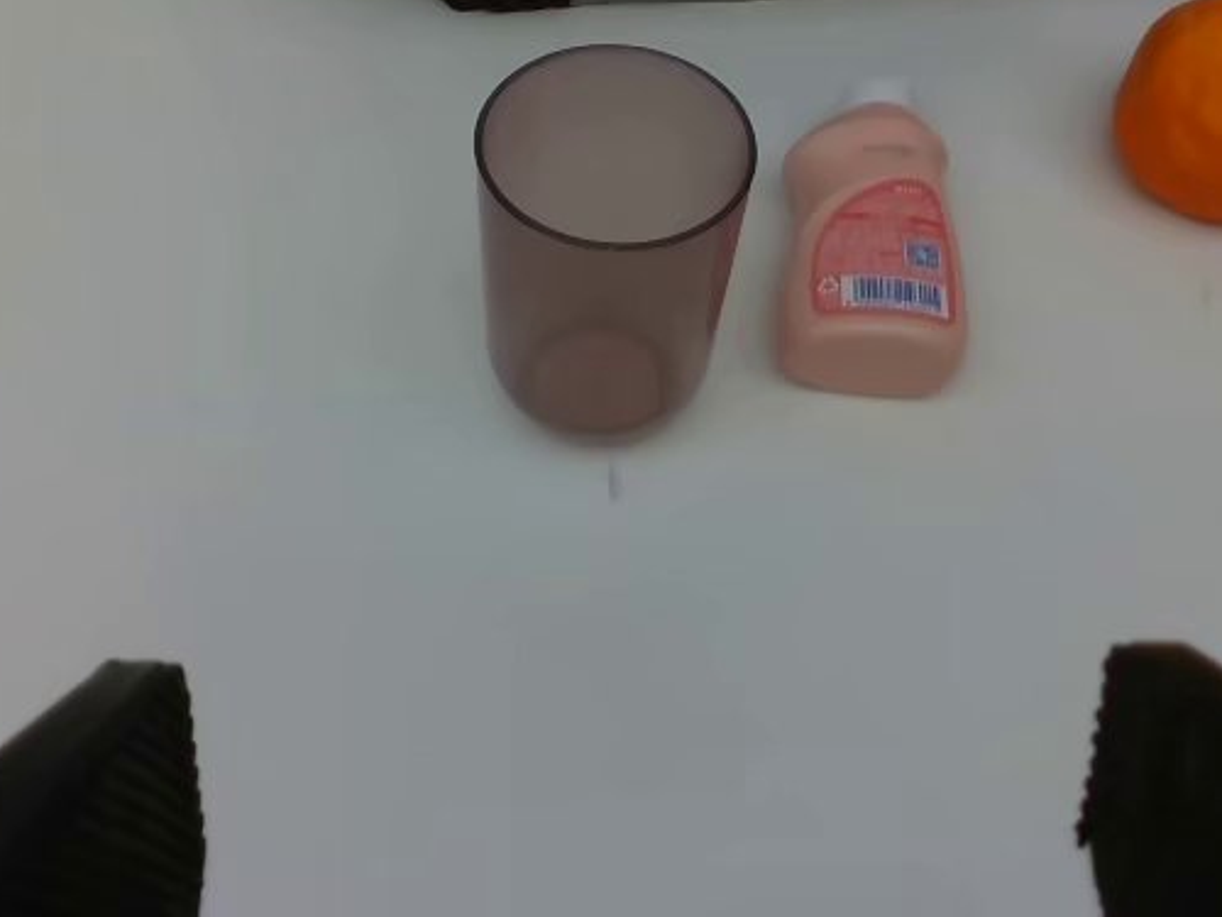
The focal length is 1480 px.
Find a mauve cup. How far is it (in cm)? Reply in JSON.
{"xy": [614, 152], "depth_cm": 37.6}
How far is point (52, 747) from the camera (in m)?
0.102
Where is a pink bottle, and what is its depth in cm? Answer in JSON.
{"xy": [873, 319], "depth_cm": 41.5}
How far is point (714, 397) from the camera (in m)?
0.434
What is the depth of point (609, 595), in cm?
39.3
